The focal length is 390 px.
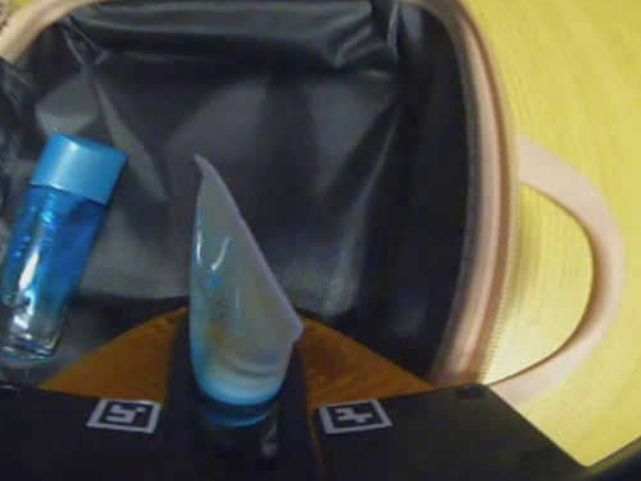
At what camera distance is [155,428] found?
0.208ft

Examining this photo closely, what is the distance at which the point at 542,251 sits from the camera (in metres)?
0.19

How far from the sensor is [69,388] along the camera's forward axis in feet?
0.24

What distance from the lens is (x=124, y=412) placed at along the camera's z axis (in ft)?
0.22

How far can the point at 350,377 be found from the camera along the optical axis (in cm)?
9.8

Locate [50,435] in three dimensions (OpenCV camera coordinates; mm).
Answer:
(-47, 48, 51)

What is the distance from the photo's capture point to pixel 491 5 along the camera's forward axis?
22.5 centimetres

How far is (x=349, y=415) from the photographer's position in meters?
0.08

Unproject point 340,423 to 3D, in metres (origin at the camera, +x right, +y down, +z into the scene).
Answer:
(0.007, 0.046, 0.076)

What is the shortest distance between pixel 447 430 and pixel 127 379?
0.08 m

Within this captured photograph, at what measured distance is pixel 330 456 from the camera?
0.06 metres

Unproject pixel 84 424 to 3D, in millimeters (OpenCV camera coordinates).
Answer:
(-43, 46, 58)

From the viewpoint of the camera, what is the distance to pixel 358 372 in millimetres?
100
